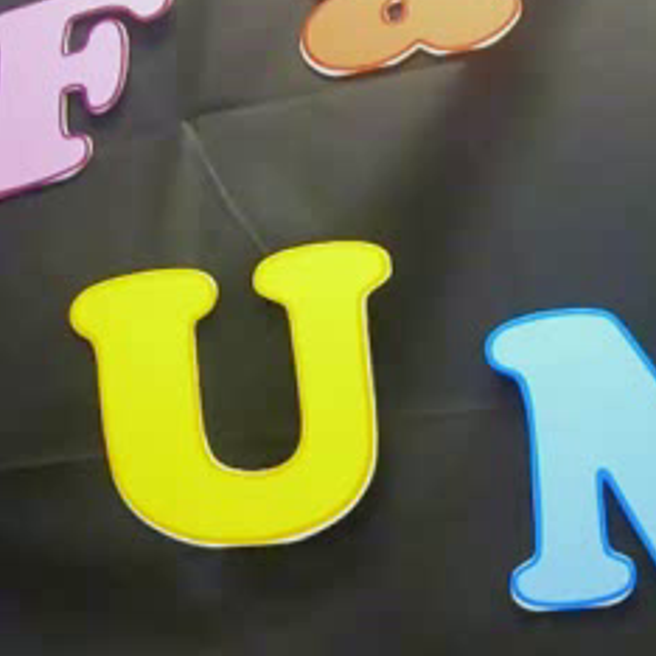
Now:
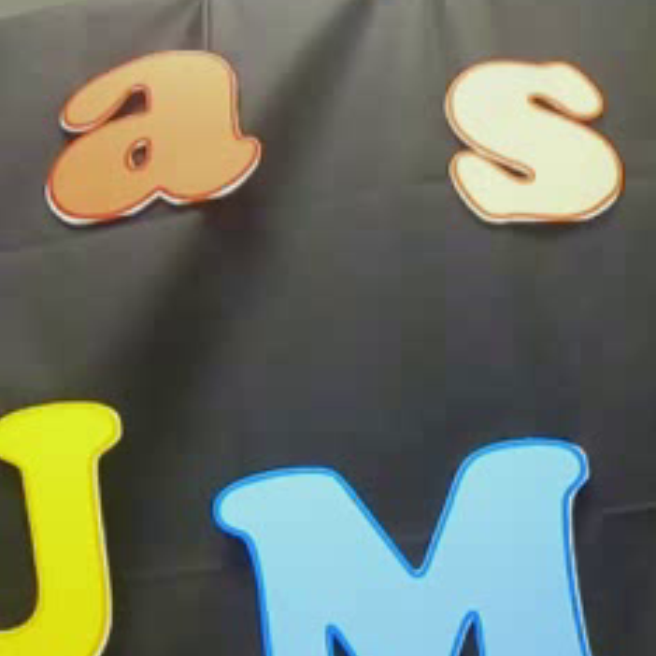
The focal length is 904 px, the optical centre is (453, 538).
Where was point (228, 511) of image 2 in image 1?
[500, 351]
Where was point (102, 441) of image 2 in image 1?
[372, 279]
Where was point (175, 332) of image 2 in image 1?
[443, 175]
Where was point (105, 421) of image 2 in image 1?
[375, 260]
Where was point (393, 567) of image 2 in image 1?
out of view
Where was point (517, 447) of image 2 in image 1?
out of view
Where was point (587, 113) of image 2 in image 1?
out of view
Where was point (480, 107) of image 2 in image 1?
out of view
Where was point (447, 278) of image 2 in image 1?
out of view
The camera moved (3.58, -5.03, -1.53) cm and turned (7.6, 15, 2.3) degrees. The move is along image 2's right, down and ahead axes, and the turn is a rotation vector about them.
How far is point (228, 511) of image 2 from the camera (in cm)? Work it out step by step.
In image 1: (500, 351)
Lens distortion: too large to triangulate
Depth by eye ≈ 81.1 cm
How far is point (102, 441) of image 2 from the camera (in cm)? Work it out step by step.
In image 1: (372, 279)
Lens distortion: too large to triangulate
Depth by eye ≈ 80.2 cm
